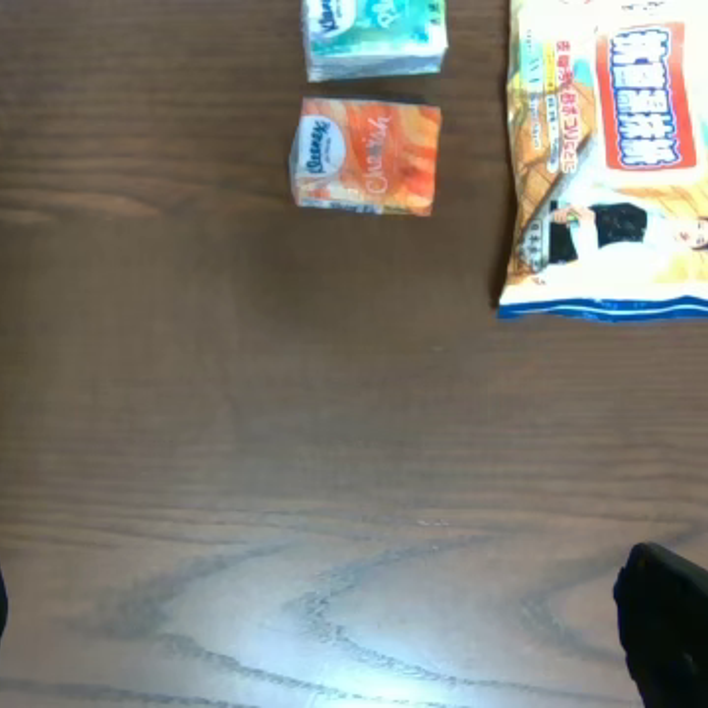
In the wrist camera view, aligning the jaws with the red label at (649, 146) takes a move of 169 millimeters right and 28 millimeters up.
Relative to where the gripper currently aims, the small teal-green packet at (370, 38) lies 35 millimeters right and 75 millimeters up.
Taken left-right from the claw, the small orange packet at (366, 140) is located 32 millimeters right.
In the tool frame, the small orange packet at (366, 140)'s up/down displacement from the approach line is 27 millimeters up.
